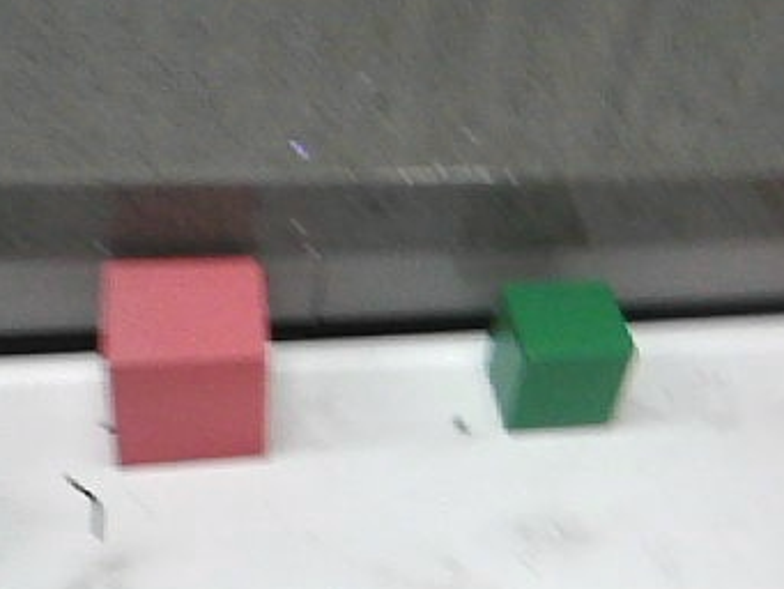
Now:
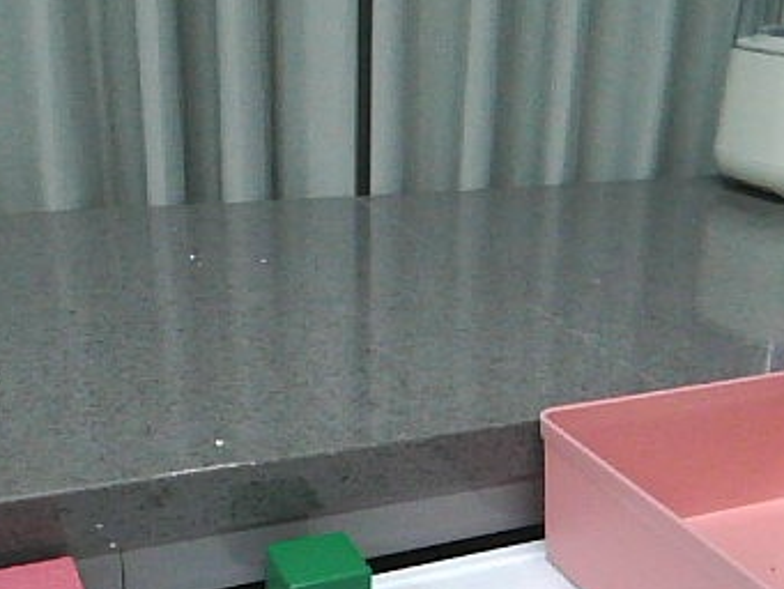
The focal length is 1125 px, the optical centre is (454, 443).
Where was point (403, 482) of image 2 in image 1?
[697, 216]
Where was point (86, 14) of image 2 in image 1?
out of view
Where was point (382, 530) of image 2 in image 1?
[653, 274]
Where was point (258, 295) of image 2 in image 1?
out of view
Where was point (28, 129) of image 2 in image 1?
out of view
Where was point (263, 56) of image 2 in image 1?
out of view
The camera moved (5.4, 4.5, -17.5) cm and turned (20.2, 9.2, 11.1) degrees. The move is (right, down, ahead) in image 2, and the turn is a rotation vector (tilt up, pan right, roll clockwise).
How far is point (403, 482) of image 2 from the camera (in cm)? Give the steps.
In image 1: (697, 216)
Lens distortion: small
With the camera's turn undone = (697, 216) rotated by (-20.2, -9.2, -11.1) degrees = (502, 592)
Shift in y = 592 − 482 = 110 px
Pixels from centre = 592 − 443 = 149 px
Depth = (focal length × move down − pixels from centre × move ahead) ÷ shift = (1125 × 4.5 − 149 × (-17.5)) ÷ 110 = (5062.5 − (-2607.5)) ÷ 110 = 7670 ÷ 110 = 69.7 cm
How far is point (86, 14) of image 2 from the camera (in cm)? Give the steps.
In image 1: out of view, so can't triangulate
Depth ≈ 112.9 cm
